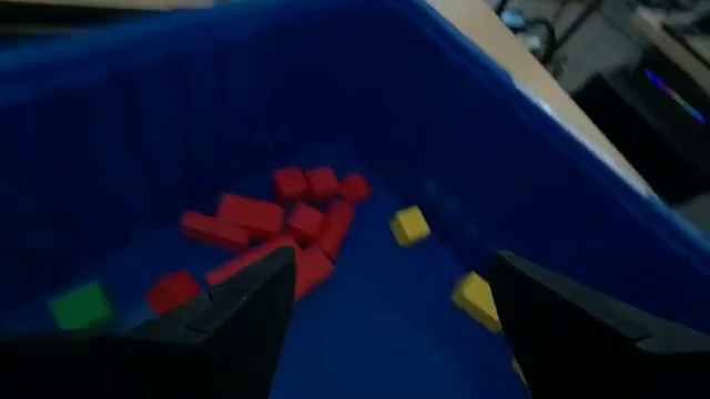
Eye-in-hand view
Which direction, right or left in the image, do you nudge the yellow cube at (411, 227) to move it farther from the block at (80, 308)? Format: JSON
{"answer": "right"}

Were both items moved onto the same ray from the camera without changing their distances, which would be the occluded one, the block at (80, 308) or the yellow cube at (411, 227)? Format: JSON
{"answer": "the yellow cube"}

A person facing toward the camera: which side of the yellow cube at (411, 227) is the block at (80, 308) on for them, left or right? Format: JSON
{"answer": "right"}

Assuming the block at (80, 308) and the yellow cube at (411, 227) were identical in real size, which would cover more pixels, the block at (80, 308) or the yellow cube at (411, 227)? Format: JSON
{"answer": "the block"}

